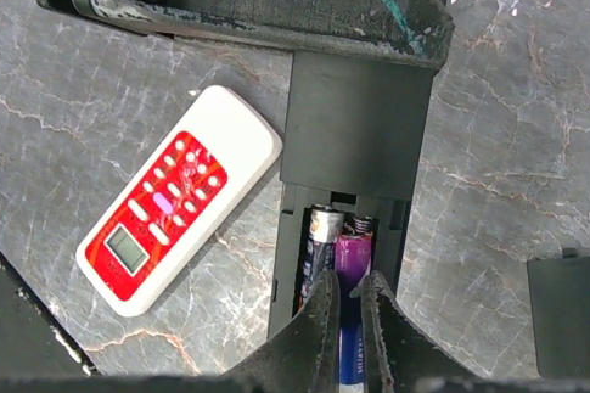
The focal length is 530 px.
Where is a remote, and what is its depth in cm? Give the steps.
Position in the image: (215, 153)
Edge pixels: (98, 291), (252, 109)
Size in the image = √((252 − 98)² + (291 − 109)²) = 238 px
Real size ≈ 13.4 cm
Depth = focal length × real size ÷ size in the image = 530 × 13.4 ÷ 238 = 29.8 cm
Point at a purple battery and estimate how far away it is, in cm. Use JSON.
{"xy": [352, 245], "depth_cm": 14.7}
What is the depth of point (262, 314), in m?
0.283
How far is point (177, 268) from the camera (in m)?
0.286
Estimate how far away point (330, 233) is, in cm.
14.8
